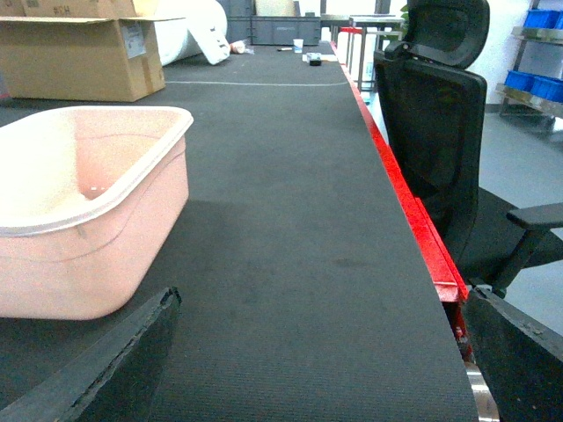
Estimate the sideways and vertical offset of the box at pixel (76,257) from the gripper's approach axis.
left 19.1 cm, down 10.8 cm

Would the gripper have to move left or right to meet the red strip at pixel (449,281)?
right

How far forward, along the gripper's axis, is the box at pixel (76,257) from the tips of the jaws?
16.4 cm

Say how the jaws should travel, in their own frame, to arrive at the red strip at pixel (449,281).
right 18.7 cm, down 21.3 cm, forward 26.1 cm

